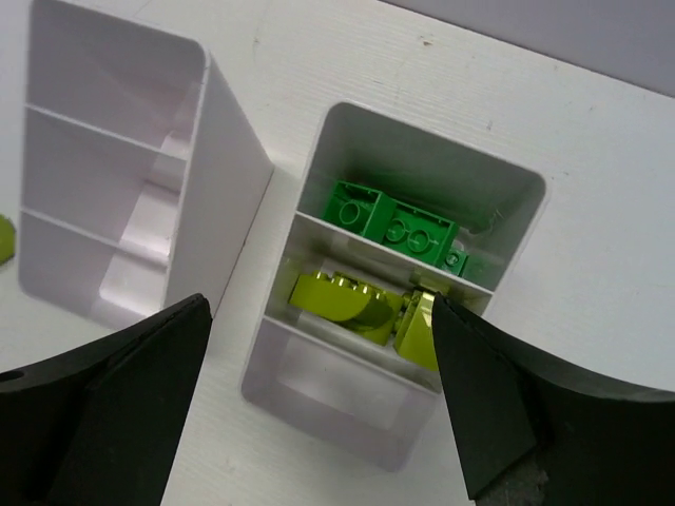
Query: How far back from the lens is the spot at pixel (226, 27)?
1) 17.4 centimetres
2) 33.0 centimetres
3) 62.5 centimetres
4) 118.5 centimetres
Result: 2)
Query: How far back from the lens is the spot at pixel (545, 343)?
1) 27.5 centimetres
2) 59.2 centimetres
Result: 1)
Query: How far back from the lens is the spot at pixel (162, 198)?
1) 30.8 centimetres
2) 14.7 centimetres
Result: 1)
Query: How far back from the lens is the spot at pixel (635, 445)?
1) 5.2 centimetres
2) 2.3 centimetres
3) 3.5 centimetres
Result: 1)
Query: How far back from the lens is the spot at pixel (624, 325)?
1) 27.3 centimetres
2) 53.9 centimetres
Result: 1)
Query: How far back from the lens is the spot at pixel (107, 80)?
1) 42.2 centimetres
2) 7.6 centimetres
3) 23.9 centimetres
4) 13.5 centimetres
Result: 3)
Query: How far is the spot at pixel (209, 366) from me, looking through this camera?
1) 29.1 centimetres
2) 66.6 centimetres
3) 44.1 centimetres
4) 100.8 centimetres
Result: 1)
